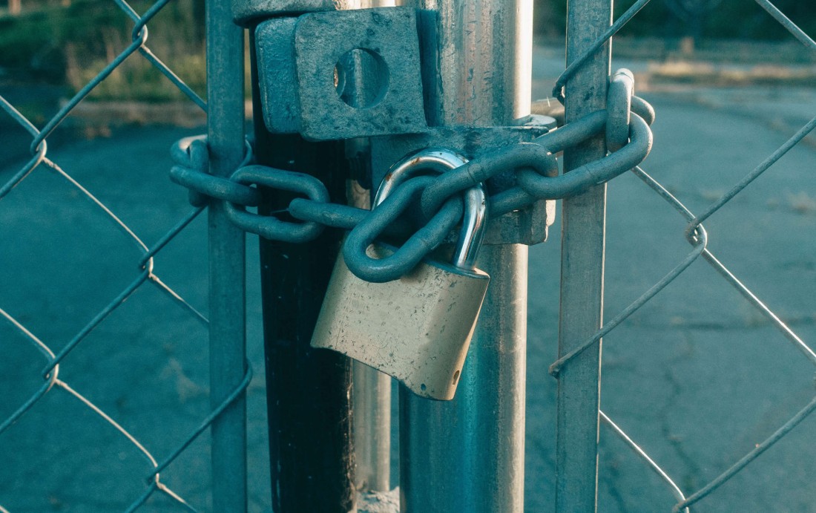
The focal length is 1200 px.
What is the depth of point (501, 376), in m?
0.434
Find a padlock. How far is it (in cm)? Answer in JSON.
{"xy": [412, 301], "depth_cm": 39.0}
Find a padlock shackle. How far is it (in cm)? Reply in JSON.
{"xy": [470, 197], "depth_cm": 38.5}
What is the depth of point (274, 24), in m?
0.401
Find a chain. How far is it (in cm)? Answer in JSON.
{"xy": [425, 190], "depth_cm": 38.2}
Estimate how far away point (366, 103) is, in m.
0.406
